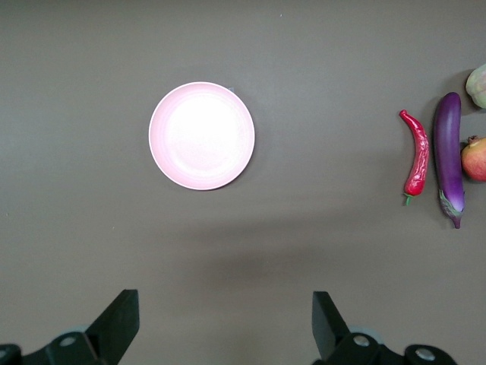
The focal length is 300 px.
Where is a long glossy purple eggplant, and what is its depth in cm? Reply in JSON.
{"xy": [448, 113], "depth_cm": 51.8}
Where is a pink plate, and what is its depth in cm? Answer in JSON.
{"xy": [201, 131], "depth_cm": 56.1}
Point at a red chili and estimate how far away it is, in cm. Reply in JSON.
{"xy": [415, 182], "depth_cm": 54.6}
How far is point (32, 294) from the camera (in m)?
0.619
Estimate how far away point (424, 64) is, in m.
0.536
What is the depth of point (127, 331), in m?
0.136
